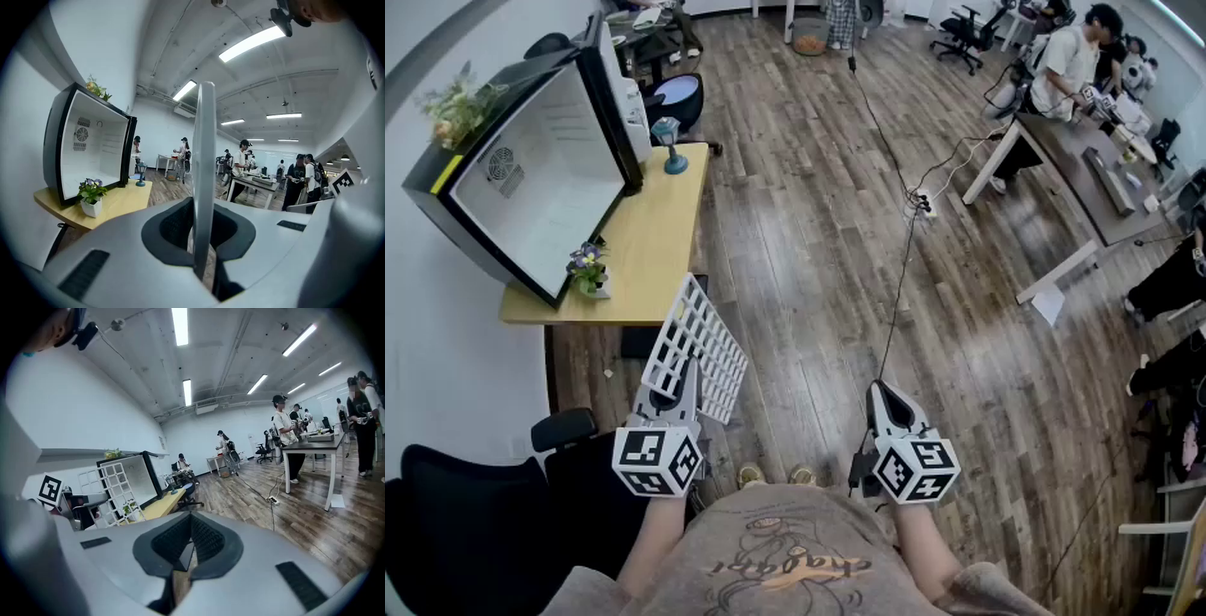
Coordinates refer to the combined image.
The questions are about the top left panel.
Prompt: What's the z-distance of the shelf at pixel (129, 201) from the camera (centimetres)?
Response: about 38.2 centimetres

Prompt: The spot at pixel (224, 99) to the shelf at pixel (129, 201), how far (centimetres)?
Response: about 409.7 centimetres

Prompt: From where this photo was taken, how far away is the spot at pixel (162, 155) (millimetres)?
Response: about 3455 millimetres

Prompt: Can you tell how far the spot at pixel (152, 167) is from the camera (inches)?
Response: about 141.8 inches

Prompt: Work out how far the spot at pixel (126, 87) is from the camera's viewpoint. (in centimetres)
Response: about 161.8 centimetres

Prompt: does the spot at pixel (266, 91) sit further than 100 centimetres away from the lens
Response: yes

